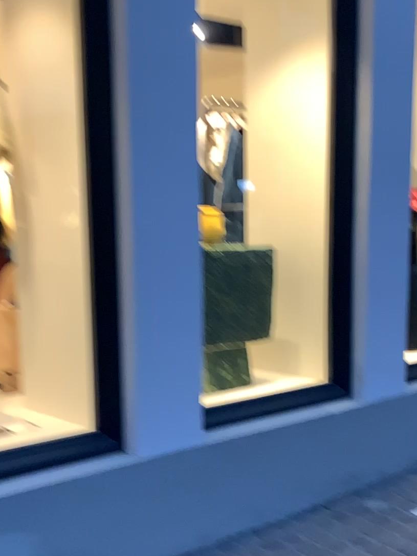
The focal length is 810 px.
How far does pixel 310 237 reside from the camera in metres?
3.84

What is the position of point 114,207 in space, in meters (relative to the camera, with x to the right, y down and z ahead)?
(-0.32, -0.24, 2.81)

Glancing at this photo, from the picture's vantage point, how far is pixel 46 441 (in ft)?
9.34

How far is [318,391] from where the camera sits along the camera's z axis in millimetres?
3628

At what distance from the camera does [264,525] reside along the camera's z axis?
3.17m

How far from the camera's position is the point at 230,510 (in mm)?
3053

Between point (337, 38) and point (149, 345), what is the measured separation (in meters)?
1.73

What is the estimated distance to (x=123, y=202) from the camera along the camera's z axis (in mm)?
2770

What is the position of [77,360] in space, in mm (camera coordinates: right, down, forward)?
(-494, 310, 3061)

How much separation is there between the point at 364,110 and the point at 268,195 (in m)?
0.71

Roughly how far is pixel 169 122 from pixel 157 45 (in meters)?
0.25

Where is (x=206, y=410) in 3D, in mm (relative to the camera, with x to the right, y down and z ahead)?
(-5, 530, 3240)

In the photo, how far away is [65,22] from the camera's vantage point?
2994mm

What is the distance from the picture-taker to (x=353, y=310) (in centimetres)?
363

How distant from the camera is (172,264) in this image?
9.30ft
